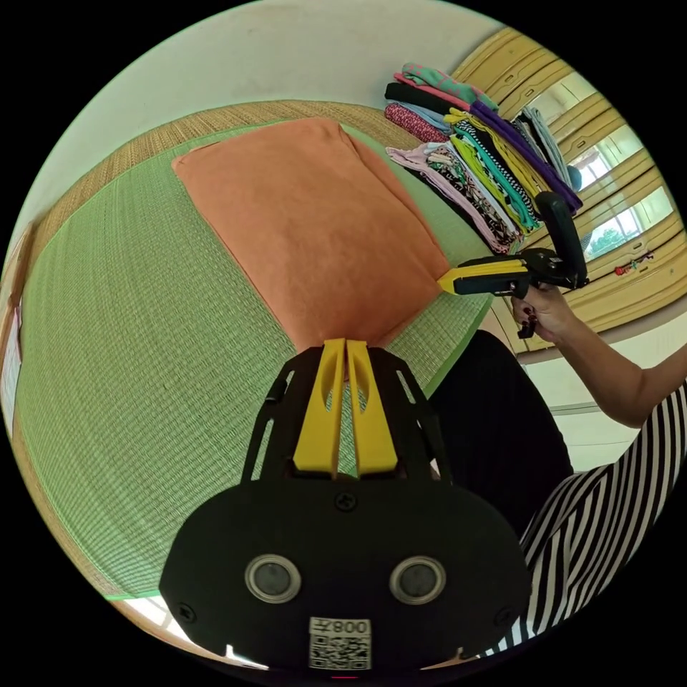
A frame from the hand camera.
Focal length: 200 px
| closer: the surface at (470, 333) or the surface at (461, 195) | The surface at (470, 333) |
| viewer distance to the surface at (283, 353) | 23 cm |
| 3D dist the surface at (470, 333) to the surface at (191, 317) | 45 cm |
| the surface at (503, 436) to the surface at (370, 456) dist | 34 cm |
| the surface at (191, 317) z distance from camera | 21 cm |
| the surface at (503, 436) camera distance | 26 cm |
| depth of the surface at (370, 456) | 6 cm |
| depth reading for the surface at (442, 388) | 30 cm |
